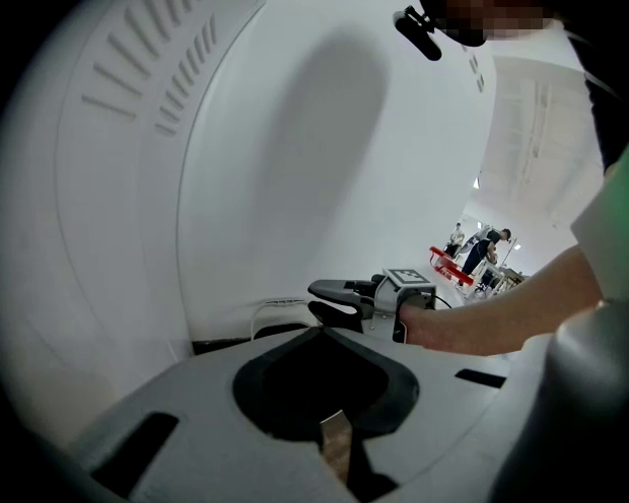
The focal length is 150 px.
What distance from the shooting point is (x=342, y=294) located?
217 millimetres

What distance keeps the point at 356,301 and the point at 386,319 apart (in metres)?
0.051

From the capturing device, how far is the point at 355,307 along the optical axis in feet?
0.695

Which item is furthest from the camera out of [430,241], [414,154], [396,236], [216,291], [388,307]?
[430,241]

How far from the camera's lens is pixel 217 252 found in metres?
0.251

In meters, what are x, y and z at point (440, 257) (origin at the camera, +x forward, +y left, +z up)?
(0.470, -0.469, -0.019)

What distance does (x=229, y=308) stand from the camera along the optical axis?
12.66 inches

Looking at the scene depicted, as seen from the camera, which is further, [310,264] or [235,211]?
[310,264]

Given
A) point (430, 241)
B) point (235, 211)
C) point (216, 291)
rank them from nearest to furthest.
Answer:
1. point (235, 211)
2. point (216, 291)
3. point (430, 241)

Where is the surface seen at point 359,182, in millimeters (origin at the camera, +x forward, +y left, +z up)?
(309, -97, 152)

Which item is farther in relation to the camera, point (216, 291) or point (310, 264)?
point (310, 264)

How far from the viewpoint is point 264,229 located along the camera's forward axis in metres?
0.272

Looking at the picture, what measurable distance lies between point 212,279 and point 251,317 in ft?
0.516

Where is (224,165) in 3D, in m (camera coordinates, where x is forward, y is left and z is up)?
(0.191, 0.132, 0.126)

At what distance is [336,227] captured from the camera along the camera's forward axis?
344 millimetres

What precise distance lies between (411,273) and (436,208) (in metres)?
0.490

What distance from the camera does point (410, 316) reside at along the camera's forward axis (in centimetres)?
17.0

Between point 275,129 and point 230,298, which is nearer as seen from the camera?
point 275,129

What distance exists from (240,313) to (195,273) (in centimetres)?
15.6

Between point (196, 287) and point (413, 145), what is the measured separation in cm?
61.4

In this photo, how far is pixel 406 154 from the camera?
323 mm

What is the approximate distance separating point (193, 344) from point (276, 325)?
0.810ft

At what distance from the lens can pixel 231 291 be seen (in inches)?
11.90
